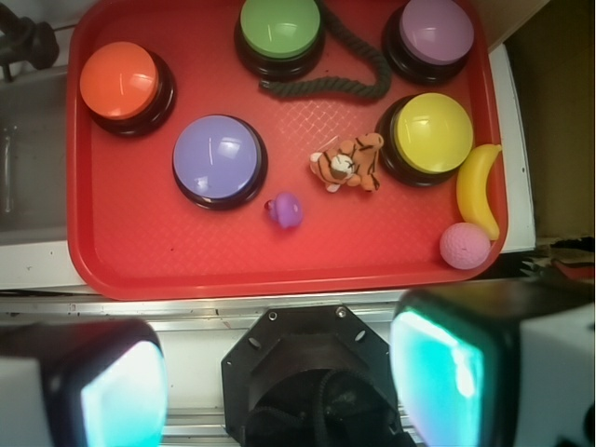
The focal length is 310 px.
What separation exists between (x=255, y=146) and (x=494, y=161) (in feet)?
0.70

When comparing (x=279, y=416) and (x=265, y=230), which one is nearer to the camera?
(x=279, y=416)

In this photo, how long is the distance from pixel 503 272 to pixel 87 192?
0.41 meters

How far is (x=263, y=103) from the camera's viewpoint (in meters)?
0.28

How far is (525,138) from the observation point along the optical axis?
299 mm

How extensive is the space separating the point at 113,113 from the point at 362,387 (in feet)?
0.94

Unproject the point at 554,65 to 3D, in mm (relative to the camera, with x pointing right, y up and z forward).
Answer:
(255, 153, 255)

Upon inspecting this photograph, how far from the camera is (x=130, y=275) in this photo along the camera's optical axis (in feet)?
0.91

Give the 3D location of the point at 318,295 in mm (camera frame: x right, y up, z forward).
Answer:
(32, -60, 271)

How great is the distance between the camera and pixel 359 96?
27.6 cm

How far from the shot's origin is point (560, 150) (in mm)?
265

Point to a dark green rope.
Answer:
[345,87]

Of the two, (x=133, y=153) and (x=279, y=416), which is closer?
(x=279, y=416)

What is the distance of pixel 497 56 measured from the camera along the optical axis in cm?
29.6

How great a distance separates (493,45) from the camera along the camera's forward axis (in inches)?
10.87

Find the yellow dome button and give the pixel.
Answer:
[429, 136]

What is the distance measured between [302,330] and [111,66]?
0.28m

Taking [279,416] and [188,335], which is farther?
[188,335]

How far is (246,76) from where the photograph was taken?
28.4 cm
